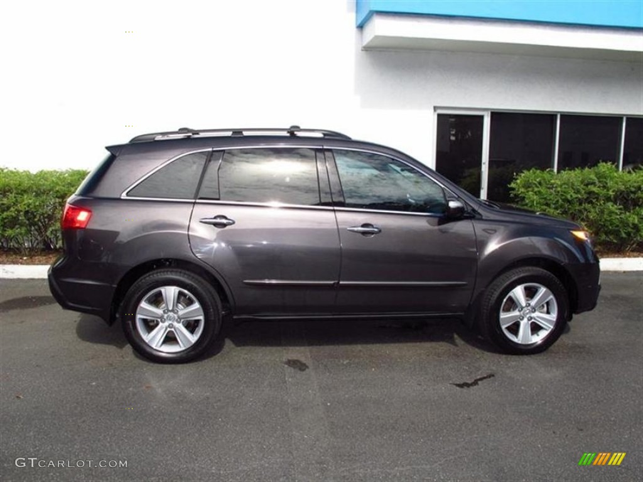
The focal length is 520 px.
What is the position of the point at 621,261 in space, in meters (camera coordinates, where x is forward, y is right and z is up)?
(7.34, 4.23, -0.29)

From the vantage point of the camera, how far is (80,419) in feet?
10.8

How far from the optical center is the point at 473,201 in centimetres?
433

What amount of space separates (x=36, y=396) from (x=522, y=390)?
3.43m

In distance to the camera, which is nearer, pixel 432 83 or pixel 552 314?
pixel 552 314

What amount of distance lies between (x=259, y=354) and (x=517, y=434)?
208cm

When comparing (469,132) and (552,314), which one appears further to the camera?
(469,132)

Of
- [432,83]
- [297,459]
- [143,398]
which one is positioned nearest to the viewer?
[297,459]

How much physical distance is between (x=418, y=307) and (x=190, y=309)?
1815 millimetres

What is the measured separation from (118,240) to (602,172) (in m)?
6.84

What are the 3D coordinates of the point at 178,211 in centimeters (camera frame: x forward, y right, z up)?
(400, -110, 23)

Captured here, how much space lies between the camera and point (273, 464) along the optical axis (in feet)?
9.37

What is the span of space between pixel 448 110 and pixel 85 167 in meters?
6.02

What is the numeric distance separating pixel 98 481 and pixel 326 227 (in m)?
2.26

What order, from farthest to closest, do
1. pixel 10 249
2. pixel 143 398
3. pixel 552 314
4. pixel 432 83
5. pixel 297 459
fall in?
pixel 432 83
pixel 10 249
pixel 552 314
pixel 143 398
pixel 297 459

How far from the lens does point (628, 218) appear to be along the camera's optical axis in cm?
734

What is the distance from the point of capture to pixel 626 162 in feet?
32.2

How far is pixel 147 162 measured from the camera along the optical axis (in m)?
4.10

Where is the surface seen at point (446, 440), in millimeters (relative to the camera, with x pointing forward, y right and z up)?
(3109, 743, -1189)

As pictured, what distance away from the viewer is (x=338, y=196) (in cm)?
414

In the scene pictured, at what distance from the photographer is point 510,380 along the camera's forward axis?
12.9 feet

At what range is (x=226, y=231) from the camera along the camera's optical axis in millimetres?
3984

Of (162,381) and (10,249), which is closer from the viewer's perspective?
(162,381)
